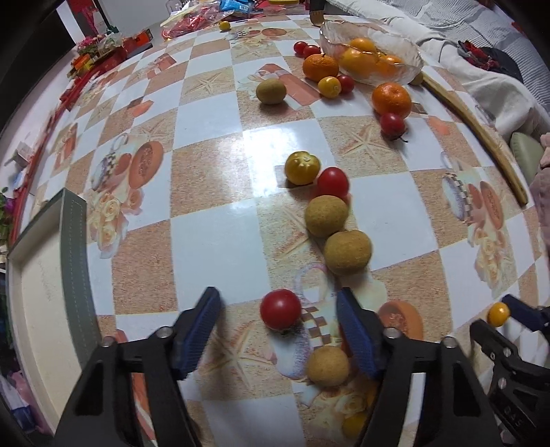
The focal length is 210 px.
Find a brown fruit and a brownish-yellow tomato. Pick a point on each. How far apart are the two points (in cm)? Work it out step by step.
Brown fruit: at (327, 213), depth ≈ 11.6 cm
Brownish-yellow tomato: at (302, 166), depth ≈ 12.7 cm
Difference across the image ≈ 3.3 cm
Depth difference = 12.7 - 11.6 = 1.1 cm
Total distance = √(difference across the image² + depth difference²) = √(3.3² + 1.1²) = 3.5 cm
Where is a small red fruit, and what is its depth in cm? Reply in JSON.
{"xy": [346, 81], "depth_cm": 16.0}
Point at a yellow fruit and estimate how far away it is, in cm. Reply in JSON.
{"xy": [329, 86], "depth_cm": 15.5}
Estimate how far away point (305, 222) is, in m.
0.14
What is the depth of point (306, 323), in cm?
12.0
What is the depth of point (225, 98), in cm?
17.7
